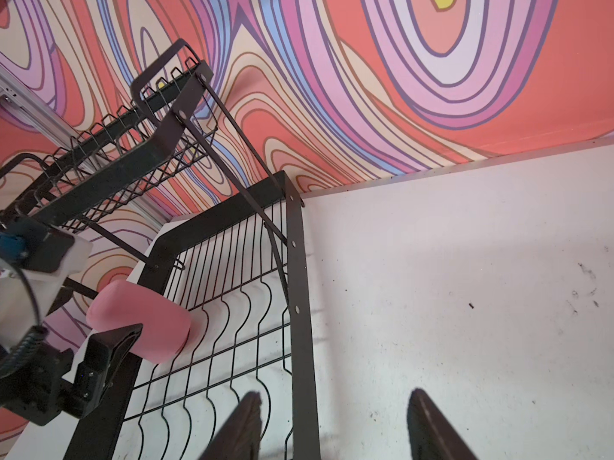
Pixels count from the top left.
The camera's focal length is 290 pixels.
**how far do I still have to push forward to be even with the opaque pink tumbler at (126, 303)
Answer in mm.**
226 mm

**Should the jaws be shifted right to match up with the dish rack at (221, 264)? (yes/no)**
no

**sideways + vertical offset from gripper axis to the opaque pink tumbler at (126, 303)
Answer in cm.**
left by 24.5 cm, down by 13.6 cm

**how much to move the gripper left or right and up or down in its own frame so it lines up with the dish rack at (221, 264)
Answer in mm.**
left by 175 mm, down by 163 mm

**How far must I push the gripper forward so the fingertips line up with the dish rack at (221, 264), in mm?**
356 mm

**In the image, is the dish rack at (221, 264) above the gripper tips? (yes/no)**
yes

